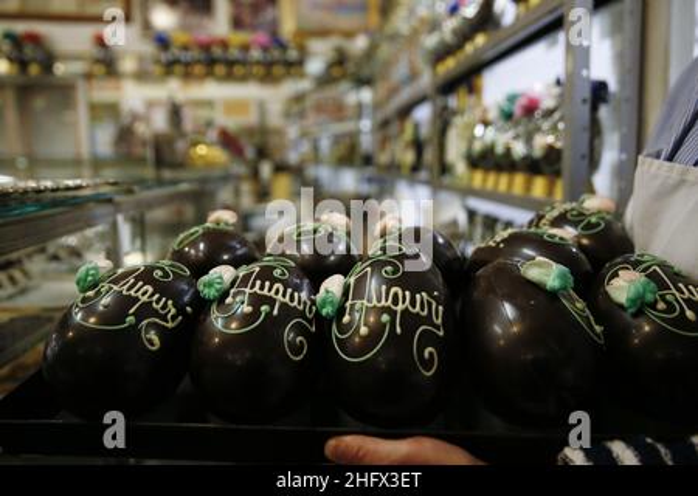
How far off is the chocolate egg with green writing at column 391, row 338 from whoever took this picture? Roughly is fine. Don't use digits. eight hundred thirty-one millimetres
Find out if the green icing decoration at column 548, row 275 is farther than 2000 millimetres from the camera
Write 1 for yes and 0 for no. 0
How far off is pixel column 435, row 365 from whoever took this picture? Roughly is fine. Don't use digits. eight hundred thirty-six millimetres
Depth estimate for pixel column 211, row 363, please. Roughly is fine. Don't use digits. eight hundred fifty-one millimetres
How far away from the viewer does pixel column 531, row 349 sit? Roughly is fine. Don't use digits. eight hundred sixteen millimetres
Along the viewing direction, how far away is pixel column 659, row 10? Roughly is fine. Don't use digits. one thousand two hundred twenty-four millimetres
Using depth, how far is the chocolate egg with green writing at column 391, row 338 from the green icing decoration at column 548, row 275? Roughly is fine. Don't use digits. one hundred fifty-six millimetres
